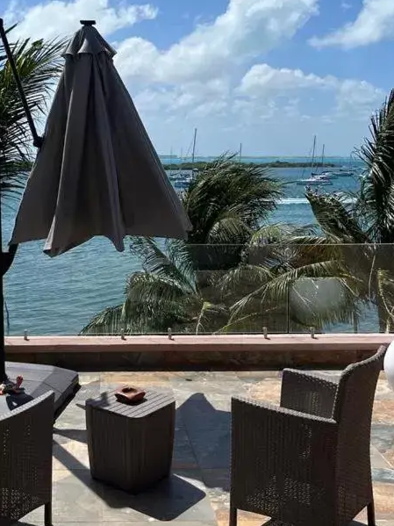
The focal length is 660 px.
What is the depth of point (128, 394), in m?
3.404
